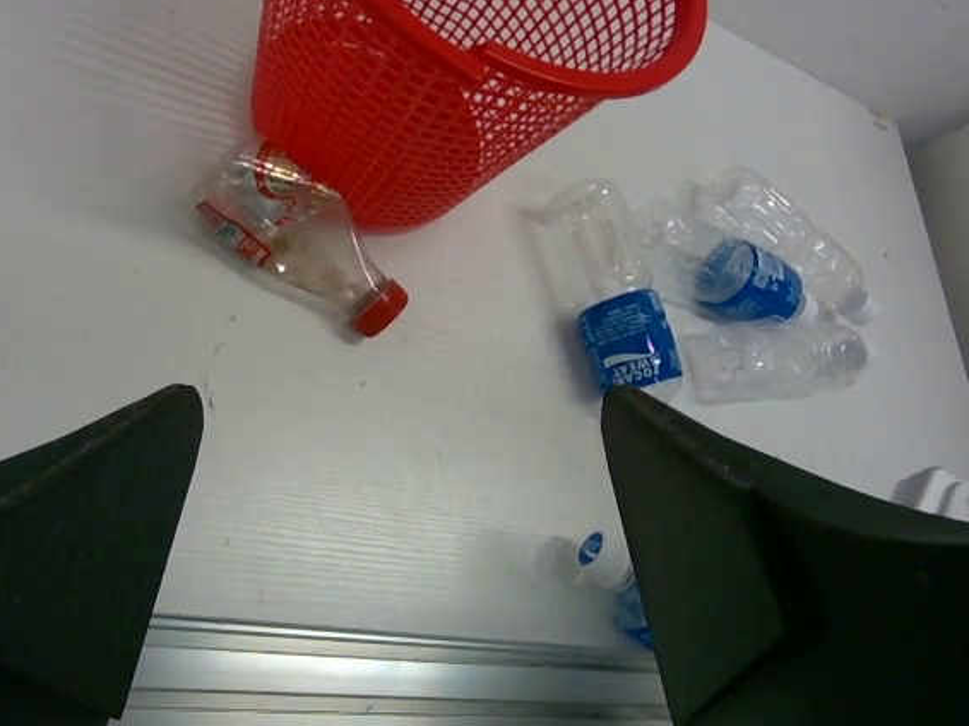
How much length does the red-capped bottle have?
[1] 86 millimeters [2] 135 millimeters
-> 2
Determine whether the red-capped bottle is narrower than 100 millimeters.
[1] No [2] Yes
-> 2
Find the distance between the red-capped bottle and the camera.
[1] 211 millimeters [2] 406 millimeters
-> 2
